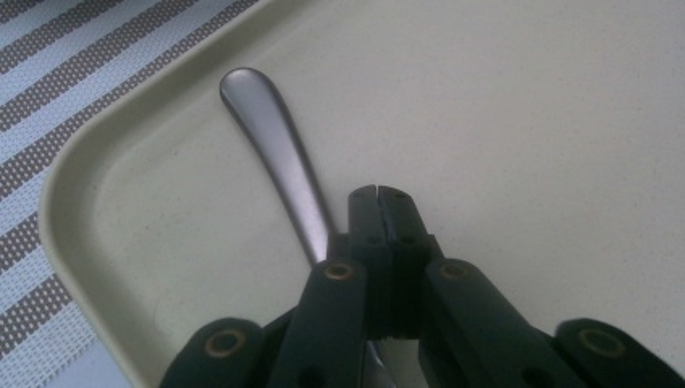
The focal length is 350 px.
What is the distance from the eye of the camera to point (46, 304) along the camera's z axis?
110 millimetres

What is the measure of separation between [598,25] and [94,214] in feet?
0.651

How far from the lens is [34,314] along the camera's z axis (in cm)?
10.9

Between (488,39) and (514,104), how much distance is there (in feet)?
0.095

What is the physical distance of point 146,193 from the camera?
0.117 meters

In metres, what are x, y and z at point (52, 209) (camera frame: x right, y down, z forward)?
(-0.088, 0.005, 0.105)

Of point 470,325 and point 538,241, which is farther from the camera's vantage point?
point 538,241

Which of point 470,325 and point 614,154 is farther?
point 614,154

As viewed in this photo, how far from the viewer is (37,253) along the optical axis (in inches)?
4.50

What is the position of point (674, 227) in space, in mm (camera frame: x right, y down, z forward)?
(111, 11, 116)

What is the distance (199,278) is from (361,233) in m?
0.061

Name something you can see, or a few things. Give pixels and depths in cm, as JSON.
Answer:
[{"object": "spoon handle", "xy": [275, 152], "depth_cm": 11.9}, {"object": "tray", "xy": [97, 243], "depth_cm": 11.1}]

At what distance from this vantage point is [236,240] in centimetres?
11.4

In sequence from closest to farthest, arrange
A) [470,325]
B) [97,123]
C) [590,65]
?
[470,325], [97,123], [590,65]

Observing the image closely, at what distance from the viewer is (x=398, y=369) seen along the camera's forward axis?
8.8cm

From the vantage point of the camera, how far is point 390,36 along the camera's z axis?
0.135 meters

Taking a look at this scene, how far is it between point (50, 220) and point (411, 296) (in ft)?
0.350

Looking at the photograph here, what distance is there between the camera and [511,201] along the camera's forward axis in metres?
0.118
